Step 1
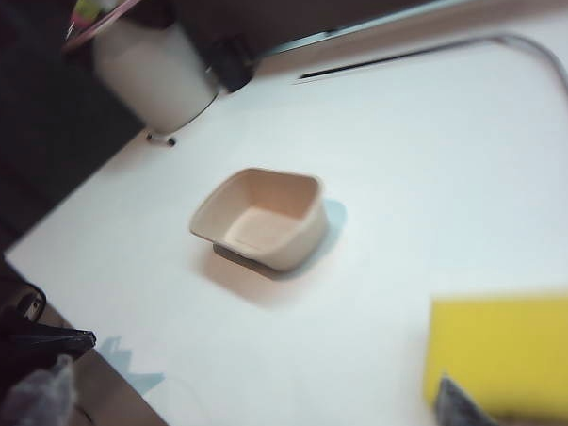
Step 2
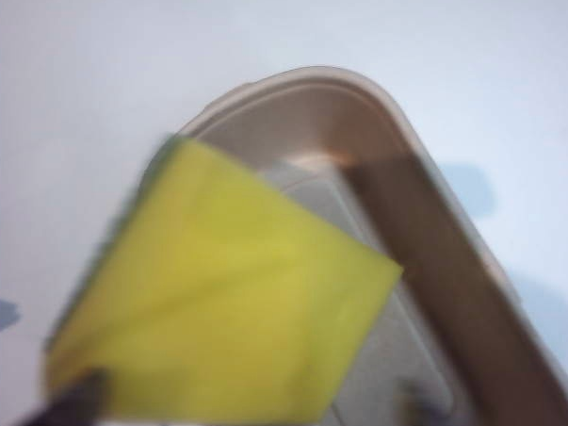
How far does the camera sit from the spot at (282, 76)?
6.9 inches
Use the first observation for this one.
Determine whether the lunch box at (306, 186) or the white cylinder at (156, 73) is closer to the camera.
The lunch box
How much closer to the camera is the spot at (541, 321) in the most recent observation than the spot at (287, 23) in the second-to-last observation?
28.0 inches
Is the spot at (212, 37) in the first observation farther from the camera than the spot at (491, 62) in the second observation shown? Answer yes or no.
Yes
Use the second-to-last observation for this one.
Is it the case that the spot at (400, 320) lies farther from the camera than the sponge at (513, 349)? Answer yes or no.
Yes
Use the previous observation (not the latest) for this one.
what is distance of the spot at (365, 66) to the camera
26.7 inches
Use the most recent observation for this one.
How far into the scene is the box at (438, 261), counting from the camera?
6.7 inches
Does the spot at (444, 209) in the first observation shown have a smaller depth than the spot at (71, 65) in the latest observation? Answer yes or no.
No
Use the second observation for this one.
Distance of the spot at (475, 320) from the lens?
6.3 inches
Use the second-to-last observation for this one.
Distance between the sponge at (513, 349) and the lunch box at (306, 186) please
10.7 inches
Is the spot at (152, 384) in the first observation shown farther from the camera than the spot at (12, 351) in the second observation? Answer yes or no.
Yes
